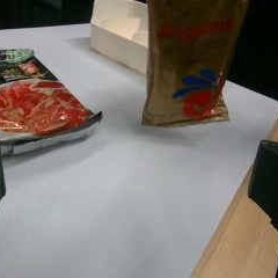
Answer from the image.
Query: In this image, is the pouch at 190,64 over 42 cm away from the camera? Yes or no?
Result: No.
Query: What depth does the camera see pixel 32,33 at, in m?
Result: 0.498
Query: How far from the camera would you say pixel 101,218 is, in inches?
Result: 7.8
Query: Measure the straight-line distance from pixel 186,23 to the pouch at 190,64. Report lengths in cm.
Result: 3.8
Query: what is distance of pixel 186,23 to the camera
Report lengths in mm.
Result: 232
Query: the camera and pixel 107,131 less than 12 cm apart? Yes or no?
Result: No.
